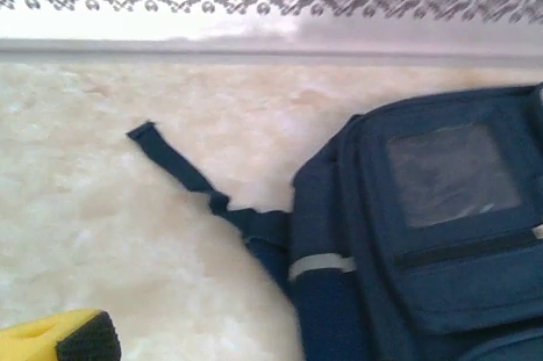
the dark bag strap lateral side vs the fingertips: left
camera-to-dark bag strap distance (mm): 344
